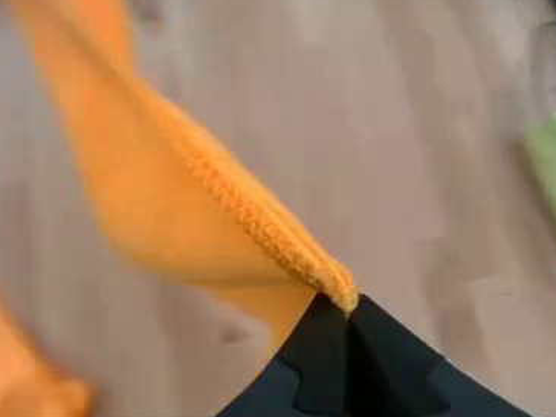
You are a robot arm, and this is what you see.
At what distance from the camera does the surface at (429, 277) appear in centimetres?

About 46.2 centimetres

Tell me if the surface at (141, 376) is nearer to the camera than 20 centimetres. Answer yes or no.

No

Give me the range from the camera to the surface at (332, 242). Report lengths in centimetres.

About 46.3 centimetres

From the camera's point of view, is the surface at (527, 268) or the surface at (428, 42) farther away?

The surface at (428, 42)

